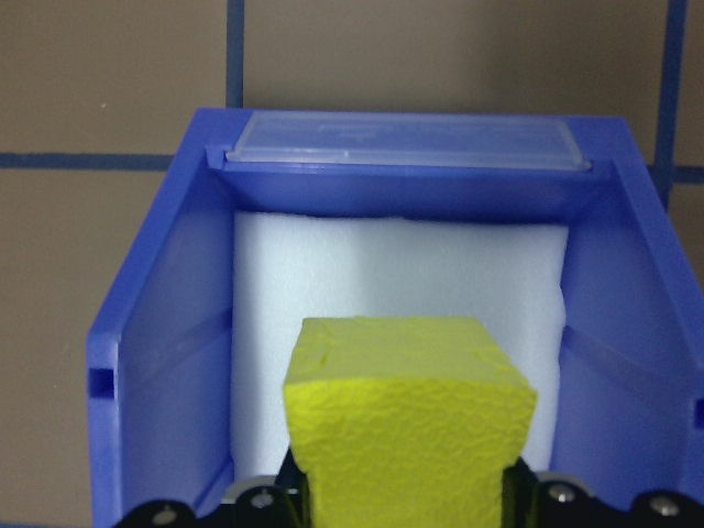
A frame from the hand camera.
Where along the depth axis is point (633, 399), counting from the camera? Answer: The picture puts point (633, 399) at a depth of 7.5 inches.
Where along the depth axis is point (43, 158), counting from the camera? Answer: The picture puts point (43, 158) at a depth of 11.9 inches.
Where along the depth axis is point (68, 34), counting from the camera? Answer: The picture puts point (68, 34) at a depth of 11.5 inches.
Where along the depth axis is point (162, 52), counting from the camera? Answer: The picture puts point (162, 52) at a depth of 11.4 inches.
